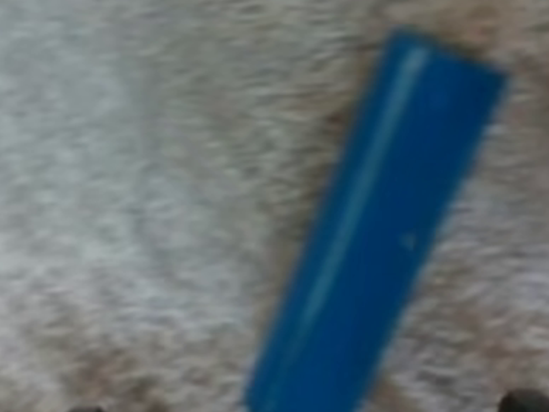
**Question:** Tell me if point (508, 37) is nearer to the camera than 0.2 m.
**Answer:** Yes.

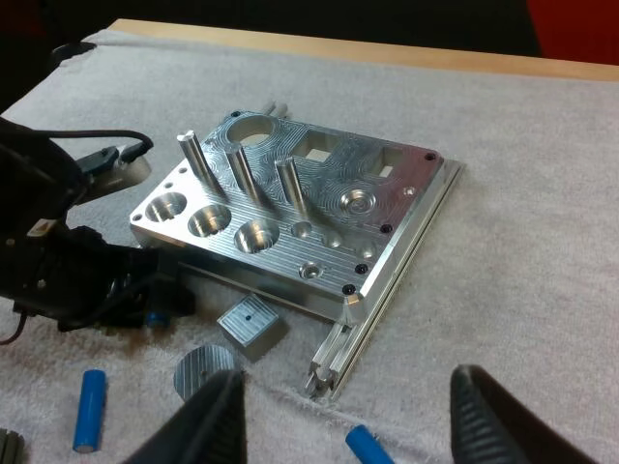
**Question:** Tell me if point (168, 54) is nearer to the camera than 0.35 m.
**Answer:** No.

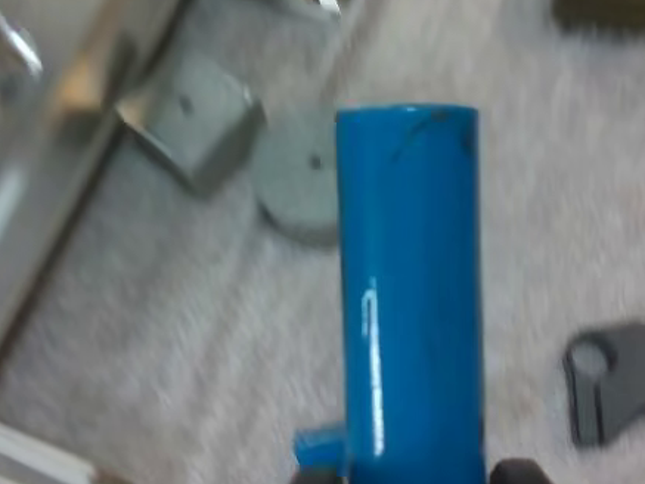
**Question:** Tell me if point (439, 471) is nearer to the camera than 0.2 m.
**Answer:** Yes.

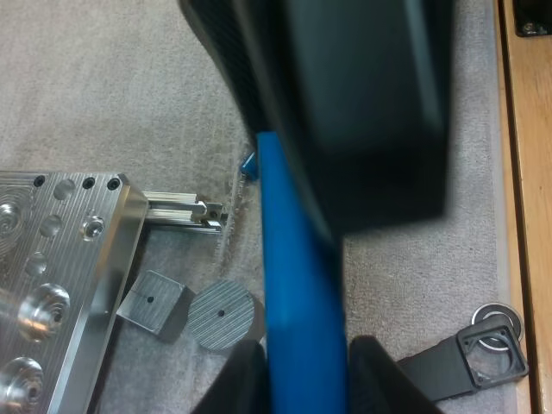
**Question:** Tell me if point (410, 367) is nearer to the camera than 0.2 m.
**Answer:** No.

